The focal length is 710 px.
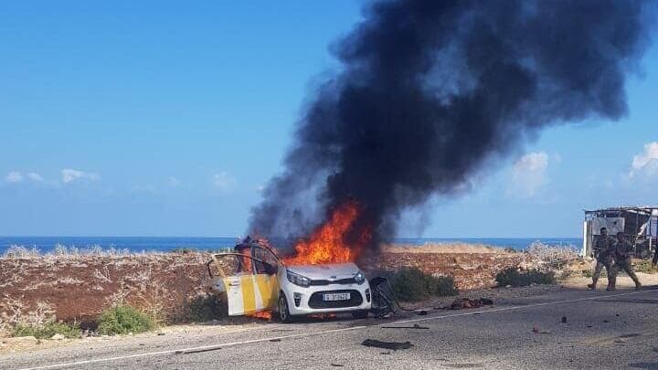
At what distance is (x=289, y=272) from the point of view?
45.0ft

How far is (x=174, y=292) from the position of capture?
23000 millimetres

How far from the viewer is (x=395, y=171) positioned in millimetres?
20875

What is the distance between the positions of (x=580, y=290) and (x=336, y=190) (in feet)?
24.7

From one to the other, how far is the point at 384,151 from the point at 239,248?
23.0 feet

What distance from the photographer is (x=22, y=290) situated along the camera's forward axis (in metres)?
23.6

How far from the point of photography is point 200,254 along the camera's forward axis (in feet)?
135

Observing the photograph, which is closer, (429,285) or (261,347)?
(261,347)

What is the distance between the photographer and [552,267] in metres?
32.3

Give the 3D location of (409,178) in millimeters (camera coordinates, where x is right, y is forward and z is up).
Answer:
(2379, 20953, 188)

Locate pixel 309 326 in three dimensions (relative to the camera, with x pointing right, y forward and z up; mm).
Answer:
(-360, 13070, -2599)

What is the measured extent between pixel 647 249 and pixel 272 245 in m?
24.2

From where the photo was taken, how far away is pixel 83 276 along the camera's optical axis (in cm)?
2816

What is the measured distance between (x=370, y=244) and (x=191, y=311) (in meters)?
5.76

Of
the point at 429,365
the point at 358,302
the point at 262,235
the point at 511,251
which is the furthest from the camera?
the point at 511,251

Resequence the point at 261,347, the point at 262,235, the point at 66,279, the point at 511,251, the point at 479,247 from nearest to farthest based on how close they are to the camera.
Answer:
1. the point at 261,347
2. the point at 262,235
3. the point at 66,279
4. the point at 511,251
5. the point at 479,247

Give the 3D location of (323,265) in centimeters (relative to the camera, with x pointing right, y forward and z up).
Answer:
(-10, 1448, -163)

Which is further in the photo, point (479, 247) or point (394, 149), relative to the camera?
point (479, 247)

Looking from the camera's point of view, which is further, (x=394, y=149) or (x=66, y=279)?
(x=66, y=279)

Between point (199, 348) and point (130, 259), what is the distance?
26739 millimetres

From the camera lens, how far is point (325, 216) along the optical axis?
1909 cm

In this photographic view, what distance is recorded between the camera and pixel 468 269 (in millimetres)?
34125

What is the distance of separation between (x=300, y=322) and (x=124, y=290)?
38.7ft
